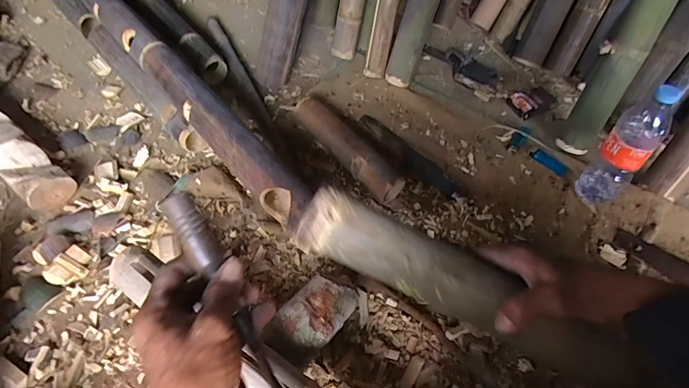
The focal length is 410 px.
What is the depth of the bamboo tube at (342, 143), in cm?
76.2
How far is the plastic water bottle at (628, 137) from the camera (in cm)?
69.5
